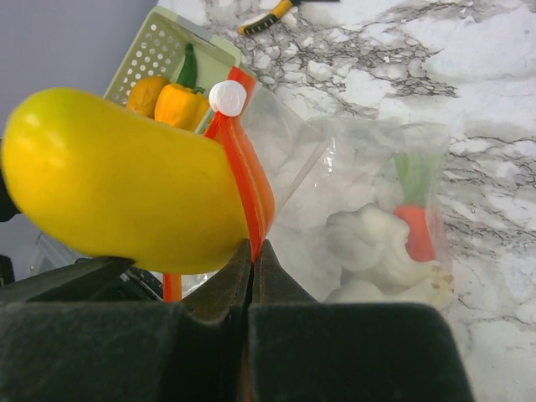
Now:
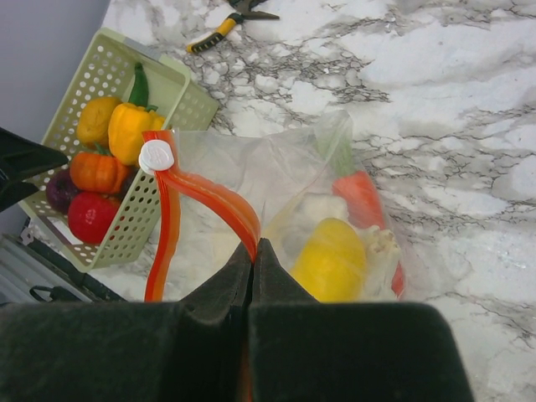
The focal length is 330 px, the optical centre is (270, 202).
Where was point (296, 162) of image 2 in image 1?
[345, 156]
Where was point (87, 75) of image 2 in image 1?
[139, 54]
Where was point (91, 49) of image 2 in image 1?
[145, 28]
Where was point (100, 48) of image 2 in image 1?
[153, 26]
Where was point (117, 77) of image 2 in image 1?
[168, 57]
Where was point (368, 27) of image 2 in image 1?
[439, 12]
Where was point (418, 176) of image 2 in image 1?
[482, 182]
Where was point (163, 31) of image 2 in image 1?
[216, 11]
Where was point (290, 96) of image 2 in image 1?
[343, 85]
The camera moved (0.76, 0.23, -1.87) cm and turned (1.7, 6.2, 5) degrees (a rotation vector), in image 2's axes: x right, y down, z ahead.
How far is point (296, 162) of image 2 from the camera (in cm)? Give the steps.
Match in image 1: (345, 156)
Lens distortion: small
Corrected for the turn = (345, 156) rotated by (-1.7, -6.2, -5) degrees = (304, 162)
Shift in x = 304 − 296 = 8 px, too small to triangulate
Estimated depth ≈ 40.6 cm
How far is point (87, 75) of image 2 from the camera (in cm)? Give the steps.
Match in image 1: (139, 54)
Lens distortion: small
Corrected for the turn = (139, 54) rotated by (-1.7, -6.2, -5) degrees = (85, 72)
Shift in y = 72 − 75 = -3 px, too small to triangulate
Estimated depth ≈ 49.5 cm
